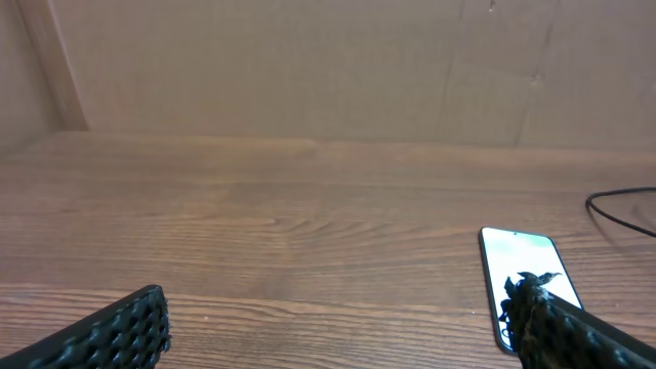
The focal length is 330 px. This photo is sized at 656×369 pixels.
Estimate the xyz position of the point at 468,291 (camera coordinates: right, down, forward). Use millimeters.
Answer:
(132, 100, 312)

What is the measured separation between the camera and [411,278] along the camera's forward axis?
326 mm

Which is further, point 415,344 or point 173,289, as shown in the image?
point 173,289

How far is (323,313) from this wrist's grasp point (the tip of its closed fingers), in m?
0.209

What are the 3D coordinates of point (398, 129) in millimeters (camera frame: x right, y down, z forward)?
(126, -100, 605)

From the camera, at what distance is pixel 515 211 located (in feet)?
1.399

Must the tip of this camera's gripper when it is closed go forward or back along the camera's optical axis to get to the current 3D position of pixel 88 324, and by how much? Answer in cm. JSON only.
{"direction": "back", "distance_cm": 2.9}

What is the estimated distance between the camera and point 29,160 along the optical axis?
531mm

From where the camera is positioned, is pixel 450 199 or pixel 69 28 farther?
pixel 69 28

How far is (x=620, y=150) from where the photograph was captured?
1.952 ft

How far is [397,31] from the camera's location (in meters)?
0.528

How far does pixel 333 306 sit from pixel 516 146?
1.610 feet

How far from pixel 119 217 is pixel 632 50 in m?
0.792

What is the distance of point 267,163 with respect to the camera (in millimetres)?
531

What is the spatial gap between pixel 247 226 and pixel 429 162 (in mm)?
312

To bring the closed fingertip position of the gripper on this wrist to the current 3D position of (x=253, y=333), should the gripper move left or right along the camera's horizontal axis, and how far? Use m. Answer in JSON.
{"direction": "left", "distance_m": 0.061}

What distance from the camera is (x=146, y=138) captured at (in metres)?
0.608

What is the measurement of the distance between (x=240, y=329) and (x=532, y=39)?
58.6cm

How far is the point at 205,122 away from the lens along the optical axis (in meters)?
0.615

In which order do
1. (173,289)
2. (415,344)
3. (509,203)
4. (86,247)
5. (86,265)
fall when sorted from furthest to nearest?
1. (509,203)
2. (86,247)
3. (86,265)
4. (173,289)
5. (415,344)

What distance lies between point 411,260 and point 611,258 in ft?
0.710

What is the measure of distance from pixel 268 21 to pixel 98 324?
0.548 m

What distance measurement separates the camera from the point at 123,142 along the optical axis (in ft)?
1.947

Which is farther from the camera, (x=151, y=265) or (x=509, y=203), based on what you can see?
(x=509, y=203)

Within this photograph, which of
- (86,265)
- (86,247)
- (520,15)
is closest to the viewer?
(86,265)

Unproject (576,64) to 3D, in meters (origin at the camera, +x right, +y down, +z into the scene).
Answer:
(0.405, -0.198, 0.539)

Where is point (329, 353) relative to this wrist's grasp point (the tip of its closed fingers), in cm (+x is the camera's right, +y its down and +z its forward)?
(0.1, 9.7, 16.2)
